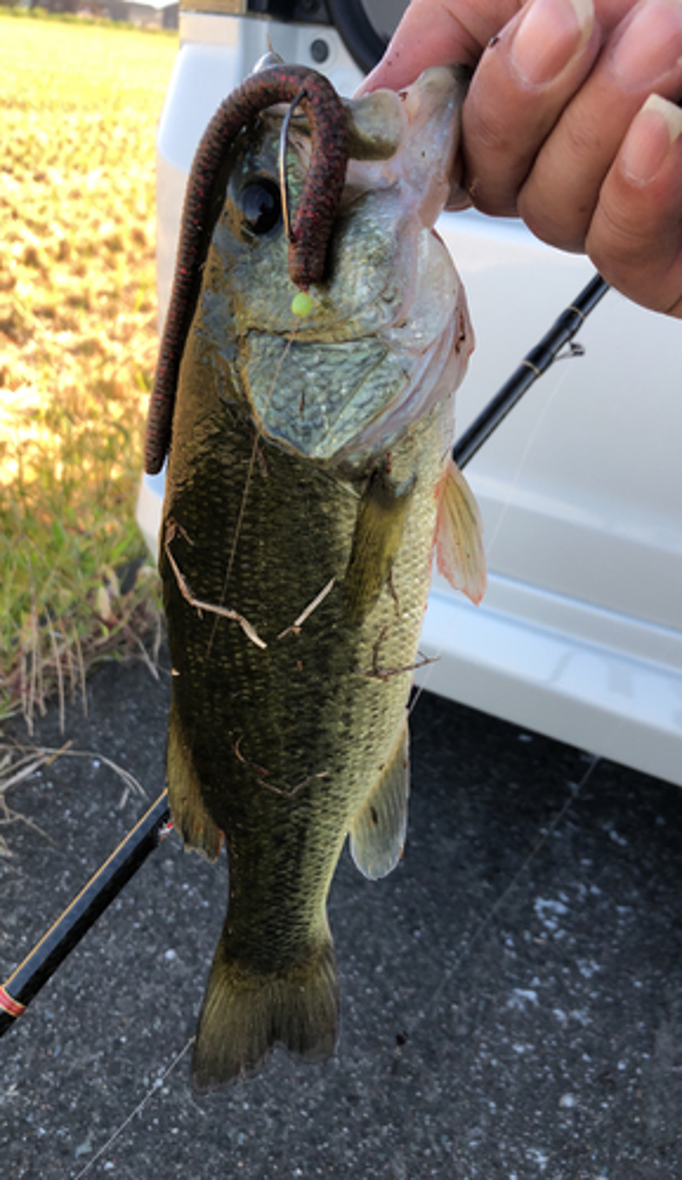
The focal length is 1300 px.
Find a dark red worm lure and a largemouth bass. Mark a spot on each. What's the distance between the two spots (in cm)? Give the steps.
Dark red worm lure: at (201, 218), depth: about 29.9 cm
Largemouth bass: at (307, 543), depth: about 33.0 cm
Offset in the image plane: about 7.7 cm
Depth offset = 33.0 - 29.9 = 3.1 cm
Distance = sqrt(offset in the image plane^2 + depth offset^2) = sqrt(7.7^2 + 3.1^2) = 8.3 cm
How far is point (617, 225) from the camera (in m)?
0.30
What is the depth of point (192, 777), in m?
0.37
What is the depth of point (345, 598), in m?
0.34
